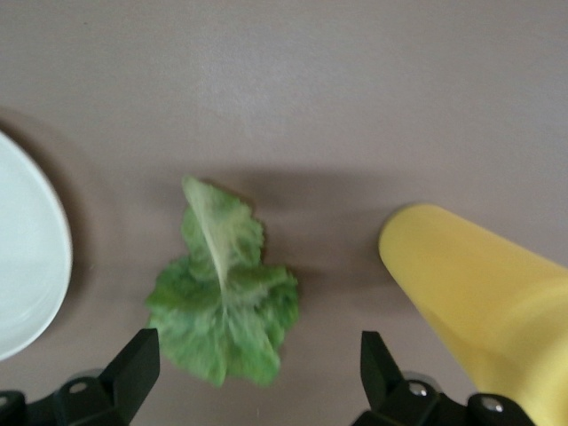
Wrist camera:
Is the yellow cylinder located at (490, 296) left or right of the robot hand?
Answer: right
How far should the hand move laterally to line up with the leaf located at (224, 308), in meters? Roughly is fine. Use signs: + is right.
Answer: -0.04
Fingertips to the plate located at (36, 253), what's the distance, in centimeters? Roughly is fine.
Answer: 20
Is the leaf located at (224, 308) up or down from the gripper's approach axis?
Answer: down
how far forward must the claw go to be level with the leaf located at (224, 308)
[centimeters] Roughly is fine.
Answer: 9
